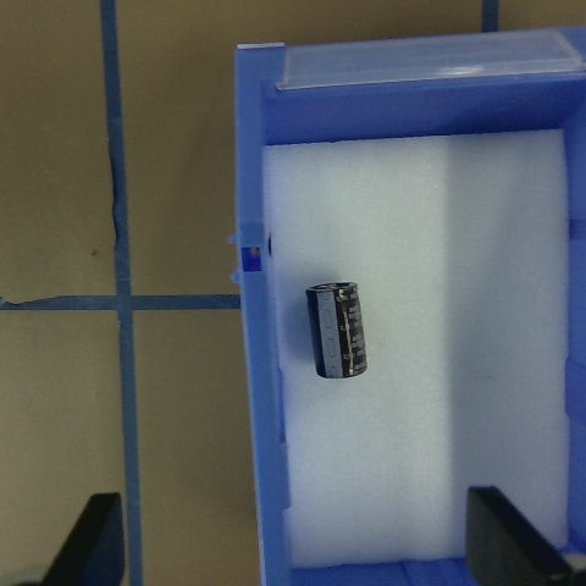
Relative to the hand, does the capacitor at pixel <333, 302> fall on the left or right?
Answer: right
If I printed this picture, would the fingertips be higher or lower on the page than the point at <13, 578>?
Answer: higher
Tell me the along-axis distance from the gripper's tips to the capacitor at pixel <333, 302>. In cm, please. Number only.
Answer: 18.7
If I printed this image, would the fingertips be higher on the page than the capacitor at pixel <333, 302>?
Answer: no
